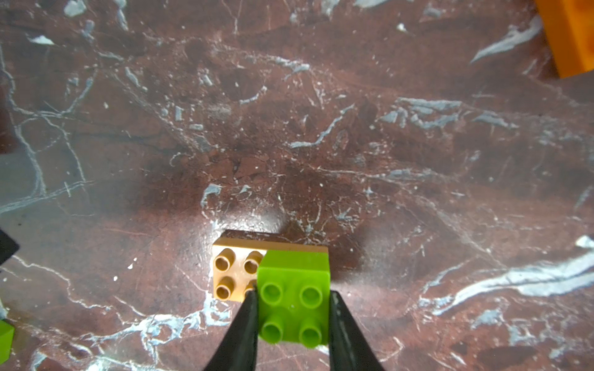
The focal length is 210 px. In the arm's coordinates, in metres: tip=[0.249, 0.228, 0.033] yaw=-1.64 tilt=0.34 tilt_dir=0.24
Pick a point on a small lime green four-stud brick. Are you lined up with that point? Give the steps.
Small lime green four-stud brick: pixel (294, 288)
Where the gripper would land: (293, 301)
Offset right in the picture ~ 0.000 m
Offset up in the picture ~ 0.009 m
Picture right, in the arm's axes = (cos(yaw), sin(yaw)) = (cos(-1.64), sin(-1.64)) = (-0.069, -0.998)
Picture up, in the arm's axes = (-sin(yaw), cos(yaw)) = (0.998, -0.069)
Move = offset right * picture right + offset up * picture up = 0.000 * (-0.069, -0.998) + 0.009 * (0.998, -0.069) = (0.009, -0.001) m
Target = tip + move = (0.249, 0.228) + (0.009, -0.001) = (0.258, 0.227) m
Length of the move = sqrt(0.009**2 + (-0.001)**2) = 0.009 m
Lined up (within 0.02 m)? 0.009 < 0.02, so yes
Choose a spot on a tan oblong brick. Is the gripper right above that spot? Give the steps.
Tan oblong brick: pixel (233, 273)
Where the gripper would land: (293, 301)
Offset right in the picture ~ -0.036 m
Offset up in the picture ~ 0.001 m
Picture right, in the arm's axes = (cos(yaw), sin(yaw)) = (cos(-1.64), sin(-1.64)) = (-0.069, -0.998)
Picture up, in the arm's axes = (-sin(yaw), cos(yaw)) = (0.998, -0.069)
Move = offset right * picture right + offset up * picture up = -0.036 * (-0.069, -0.998) + 0.001 * (0.998, -0.069) = (0.003, 0.036) m
Target = tip + move = (0.249, 0.228) + (0.003, 0.036) = (0.252, 0.264) m
Length of the move = sqrt(0.003**2 + 0.036**2) = 0.036 m
Lined up (within 0.02 m)? 0.036 >= 0.02, so no
